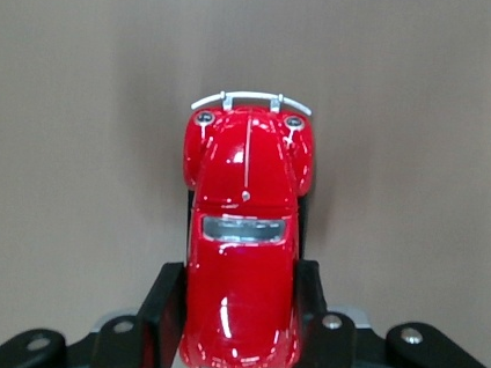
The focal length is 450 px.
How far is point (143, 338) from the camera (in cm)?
11.1
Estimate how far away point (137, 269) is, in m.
0.167
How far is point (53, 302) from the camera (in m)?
0.167
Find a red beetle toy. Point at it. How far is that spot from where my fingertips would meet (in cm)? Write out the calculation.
Where the fingertips would meet: pixel (240, 286), depth ≈ 16.4 cm
Red beetle toy: pixel (248, 152), depth ≈ 14.0 cm
Ahead = object depth − fingertip depth = 14.0 − 16.4 = -2.4 cm
Right of the fingertips ≈ 0.4 cm
Down from the fingertips ≈ -5.1 cm
Distance = √(ahead² + right² + down²) = √((-2.4)² + 0.4² + (-5.1)²) = 5.7 cm
